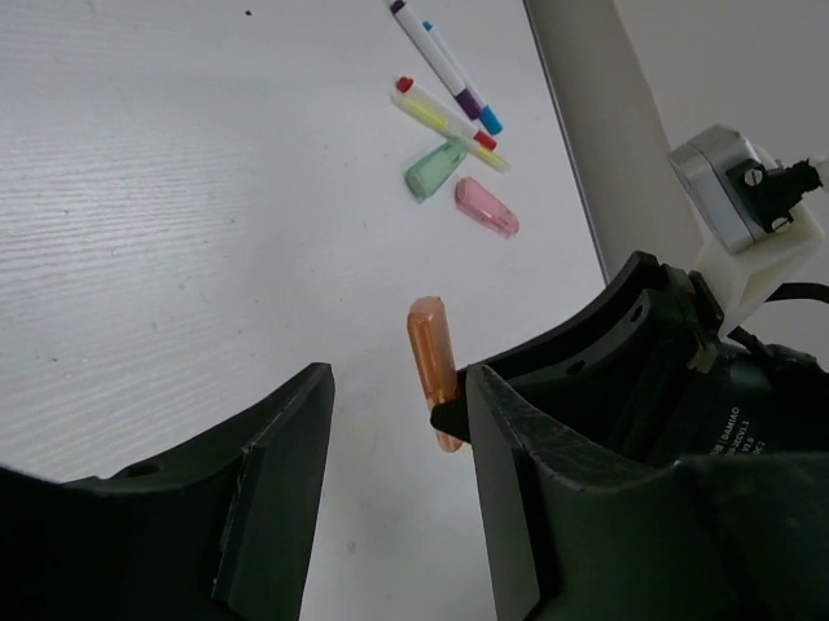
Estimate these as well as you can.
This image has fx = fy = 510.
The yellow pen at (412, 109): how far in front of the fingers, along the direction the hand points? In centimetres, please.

~31.3 cm

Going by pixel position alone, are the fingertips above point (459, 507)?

Yes

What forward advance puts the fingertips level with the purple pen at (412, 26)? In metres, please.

~0.380 m

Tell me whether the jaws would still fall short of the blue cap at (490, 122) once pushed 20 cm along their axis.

Yes

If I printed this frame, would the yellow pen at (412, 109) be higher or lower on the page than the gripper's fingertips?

Higher

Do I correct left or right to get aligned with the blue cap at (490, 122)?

Right

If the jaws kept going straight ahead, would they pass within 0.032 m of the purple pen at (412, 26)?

No

